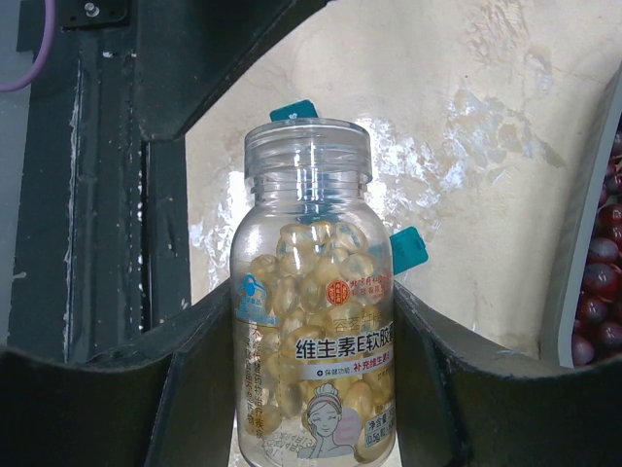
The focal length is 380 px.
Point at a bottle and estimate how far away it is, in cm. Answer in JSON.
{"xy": [312, 262], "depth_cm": 10.1}
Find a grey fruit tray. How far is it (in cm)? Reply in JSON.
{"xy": [567, 272], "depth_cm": 25.7}
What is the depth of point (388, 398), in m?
0.109
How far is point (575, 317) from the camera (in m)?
0.262
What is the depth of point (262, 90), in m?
0.370
